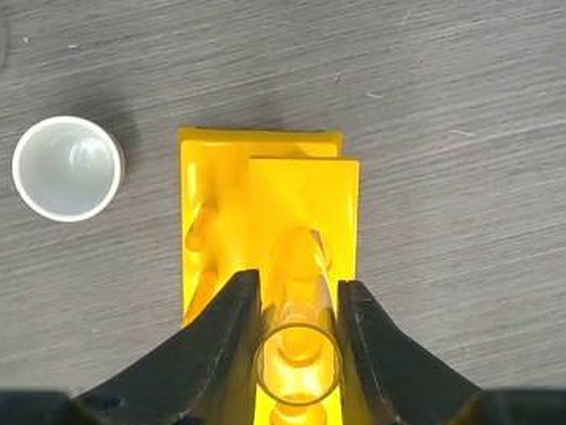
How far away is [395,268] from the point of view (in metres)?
0.313

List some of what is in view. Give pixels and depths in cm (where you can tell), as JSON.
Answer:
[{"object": "small white round dish", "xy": [68, 169], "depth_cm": 29.5}, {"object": "clear glass test tube", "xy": [299, 356]}]

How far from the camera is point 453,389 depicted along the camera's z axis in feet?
0.263

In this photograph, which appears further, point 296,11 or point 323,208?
point 296,11

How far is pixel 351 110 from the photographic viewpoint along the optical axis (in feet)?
0.978

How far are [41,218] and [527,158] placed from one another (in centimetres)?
24.3

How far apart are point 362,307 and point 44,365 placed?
0.253 m

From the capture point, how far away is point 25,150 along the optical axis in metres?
0.265

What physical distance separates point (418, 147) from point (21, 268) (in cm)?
20.7

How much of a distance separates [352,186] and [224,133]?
9.9 centimetres

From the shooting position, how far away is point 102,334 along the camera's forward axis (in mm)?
319

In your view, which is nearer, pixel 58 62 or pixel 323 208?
pixel 323 208

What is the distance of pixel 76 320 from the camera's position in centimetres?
31.8

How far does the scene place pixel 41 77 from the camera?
295 millimetres

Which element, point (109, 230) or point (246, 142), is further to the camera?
point (109, 230)

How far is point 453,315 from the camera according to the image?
318mm

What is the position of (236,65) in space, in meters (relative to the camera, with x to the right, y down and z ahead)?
(-0.022, -0.070, 0.294)

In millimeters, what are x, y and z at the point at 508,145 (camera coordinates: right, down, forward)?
(112, -33, 301)
